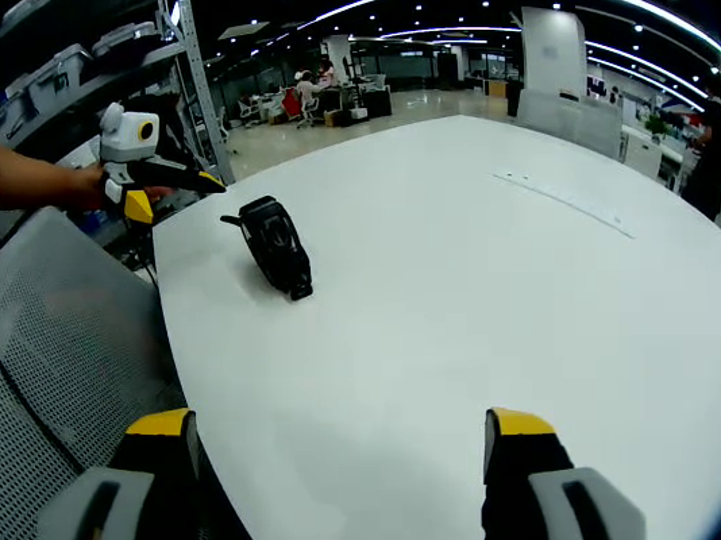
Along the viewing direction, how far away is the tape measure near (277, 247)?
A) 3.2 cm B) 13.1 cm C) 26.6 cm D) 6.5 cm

C

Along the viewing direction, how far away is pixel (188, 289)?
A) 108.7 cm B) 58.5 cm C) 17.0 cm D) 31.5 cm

D

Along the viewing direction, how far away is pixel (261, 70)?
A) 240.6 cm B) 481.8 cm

B

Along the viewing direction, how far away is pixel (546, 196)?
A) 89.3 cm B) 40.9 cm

B

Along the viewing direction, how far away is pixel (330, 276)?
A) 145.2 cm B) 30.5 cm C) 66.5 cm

B

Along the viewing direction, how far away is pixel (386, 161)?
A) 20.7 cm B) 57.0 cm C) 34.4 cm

B

